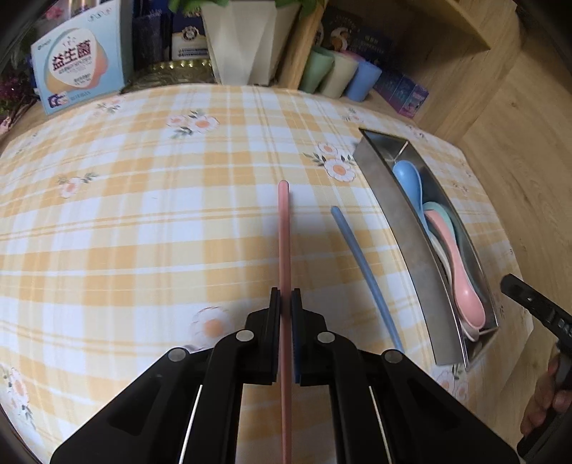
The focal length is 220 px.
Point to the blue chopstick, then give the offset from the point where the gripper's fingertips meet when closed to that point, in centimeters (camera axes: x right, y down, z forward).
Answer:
(369, 274), offset (7.5, -0.2, 5.1)

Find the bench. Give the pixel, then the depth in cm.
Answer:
(143, 222), 15.6 cm

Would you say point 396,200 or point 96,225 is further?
point 396,200

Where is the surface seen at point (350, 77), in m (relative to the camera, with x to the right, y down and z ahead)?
(0.146, -0.352, 0.376)

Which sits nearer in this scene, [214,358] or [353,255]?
[214,358]

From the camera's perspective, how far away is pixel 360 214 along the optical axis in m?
0.216

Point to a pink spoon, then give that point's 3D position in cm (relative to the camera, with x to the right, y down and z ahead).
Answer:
(461, 271), at (18.7, 3.6, 17.5)

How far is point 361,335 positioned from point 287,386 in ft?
0.235

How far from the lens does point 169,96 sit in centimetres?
25.5

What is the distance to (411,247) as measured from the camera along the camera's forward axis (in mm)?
188

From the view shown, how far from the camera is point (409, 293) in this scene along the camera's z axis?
0.600 feet

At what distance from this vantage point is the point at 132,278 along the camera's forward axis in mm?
132

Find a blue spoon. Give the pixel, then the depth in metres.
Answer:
(408, 178), 0.244 metres

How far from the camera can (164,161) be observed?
0.624ft

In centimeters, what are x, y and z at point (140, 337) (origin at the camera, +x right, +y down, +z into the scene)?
(-9.8, 6.9, 11.5)

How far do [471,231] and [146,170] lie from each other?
18.52 inches

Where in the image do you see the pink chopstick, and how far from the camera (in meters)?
(284, 250), 0.167 meters

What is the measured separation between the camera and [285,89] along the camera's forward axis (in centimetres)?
33.3

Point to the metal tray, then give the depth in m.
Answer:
(411, 250), 0.189 m

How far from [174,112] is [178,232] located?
0.194 m

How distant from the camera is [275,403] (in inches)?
4.56

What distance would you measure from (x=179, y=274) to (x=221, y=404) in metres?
0.115

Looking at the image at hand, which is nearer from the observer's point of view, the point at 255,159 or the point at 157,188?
the point at 157,188
